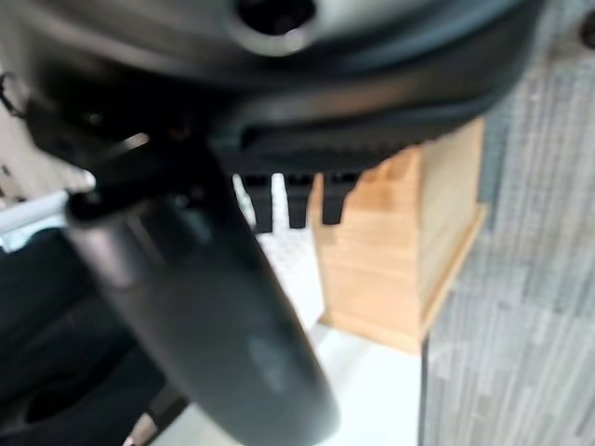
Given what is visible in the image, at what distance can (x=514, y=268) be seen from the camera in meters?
0.609

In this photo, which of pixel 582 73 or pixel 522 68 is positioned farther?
pixel 582 73

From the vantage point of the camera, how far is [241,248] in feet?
0.269

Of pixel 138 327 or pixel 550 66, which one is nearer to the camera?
pixel 138 327

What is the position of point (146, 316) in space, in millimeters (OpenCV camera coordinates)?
(-39, 22, 73)

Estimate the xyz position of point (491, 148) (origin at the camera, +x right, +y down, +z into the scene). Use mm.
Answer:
(375, -163, 539)

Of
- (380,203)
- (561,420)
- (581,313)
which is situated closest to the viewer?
(380,203)

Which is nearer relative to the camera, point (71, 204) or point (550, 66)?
point (71, 204)

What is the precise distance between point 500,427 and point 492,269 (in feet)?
1.810

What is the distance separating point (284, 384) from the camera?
93mm

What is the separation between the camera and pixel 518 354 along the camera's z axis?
0.688 metres

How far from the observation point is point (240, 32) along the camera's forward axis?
4.5 cm

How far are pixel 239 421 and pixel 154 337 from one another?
4.3 cm

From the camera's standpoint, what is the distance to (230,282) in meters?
0.080

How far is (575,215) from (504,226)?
4.32 inches

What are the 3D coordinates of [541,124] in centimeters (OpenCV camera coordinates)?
(42.3, -18.6, 48.0)

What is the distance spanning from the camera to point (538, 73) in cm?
45.3

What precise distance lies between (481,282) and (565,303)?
153 mm

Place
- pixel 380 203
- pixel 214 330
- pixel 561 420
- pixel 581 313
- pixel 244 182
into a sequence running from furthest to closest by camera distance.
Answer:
pixel 561 420 > pixel 581 313 > pixel 380 203 > pixel 244 182 > pixel 214 330

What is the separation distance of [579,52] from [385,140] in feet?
1.935

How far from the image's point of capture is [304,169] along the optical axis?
0.267 ft

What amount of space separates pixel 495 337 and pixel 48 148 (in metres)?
0.901

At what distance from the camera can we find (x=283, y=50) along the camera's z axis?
47 millimetres
